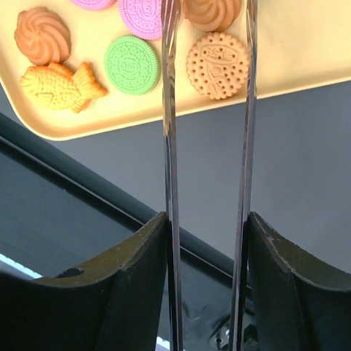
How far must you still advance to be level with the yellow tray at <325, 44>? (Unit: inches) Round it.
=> Approximately 5 inches
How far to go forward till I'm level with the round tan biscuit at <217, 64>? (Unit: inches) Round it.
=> Approximately 5 inches
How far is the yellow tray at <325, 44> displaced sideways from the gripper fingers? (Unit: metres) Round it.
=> Right 0.09 metres
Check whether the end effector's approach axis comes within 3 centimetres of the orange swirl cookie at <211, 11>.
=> No
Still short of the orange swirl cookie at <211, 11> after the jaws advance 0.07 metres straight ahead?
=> Yes
